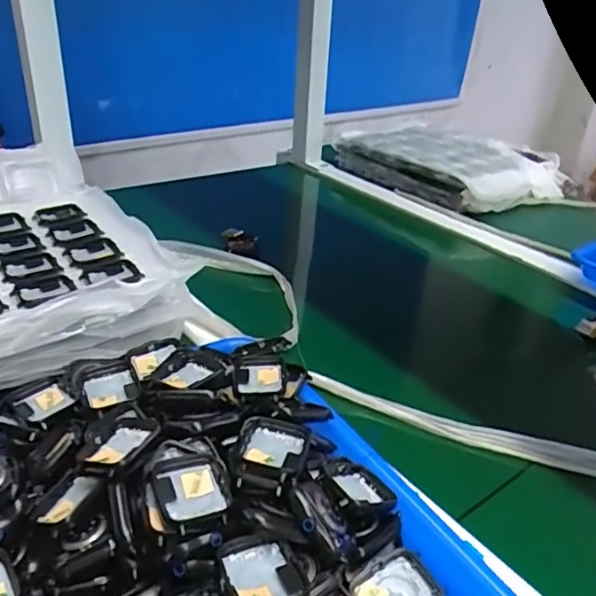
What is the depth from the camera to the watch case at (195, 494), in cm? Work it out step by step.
Edge pixels: (176, 457), (199, 529)
True size across the view ≈ 4.0 cm
Apparent size = √((199 - 176)² + (529 - 457)²) = 76 px
Focal length ≈ 570 px
Distance = focal length · true size / apparent size = 570 · 4.0 / 76 = 30.0 cm
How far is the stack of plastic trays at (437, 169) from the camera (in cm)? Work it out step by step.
Edge pixels: (333, 149), (564, 194)
True size across the view ≈ 40.4 cm
Apparent size = √((564 - 333)² + (194 - 149)²) = 235 px
Distance = focal length · true size / apparent size = 570 · 40.4 / 235 = 98.0 cm
